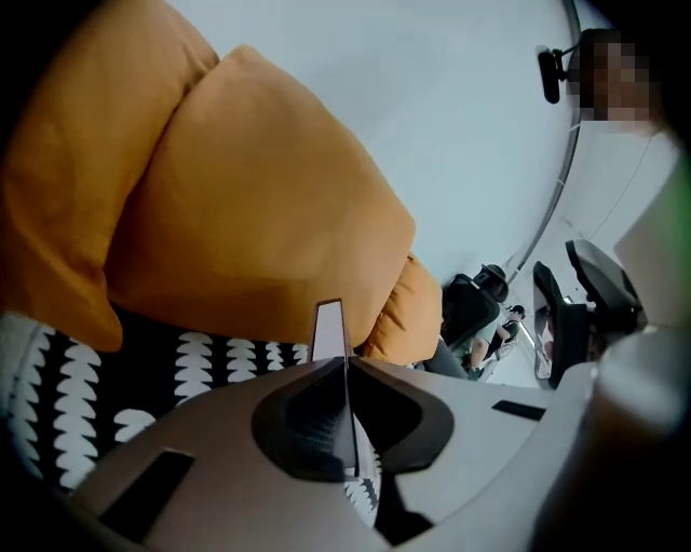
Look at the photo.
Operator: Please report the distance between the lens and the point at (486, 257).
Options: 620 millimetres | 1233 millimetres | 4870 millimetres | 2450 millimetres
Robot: 1233 millimetres
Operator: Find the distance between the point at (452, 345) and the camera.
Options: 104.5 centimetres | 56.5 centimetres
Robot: 104.5 centimetres
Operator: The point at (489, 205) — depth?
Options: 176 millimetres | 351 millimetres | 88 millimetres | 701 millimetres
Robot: 701 millimetres
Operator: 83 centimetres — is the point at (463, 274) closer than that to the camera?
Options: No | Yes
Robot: No
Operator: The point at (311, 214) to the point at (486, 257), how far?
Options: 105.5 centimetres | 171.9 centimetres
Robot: 171.9 centimetres
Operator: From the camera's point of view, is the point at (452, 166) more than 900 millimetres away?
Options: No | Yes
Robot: No
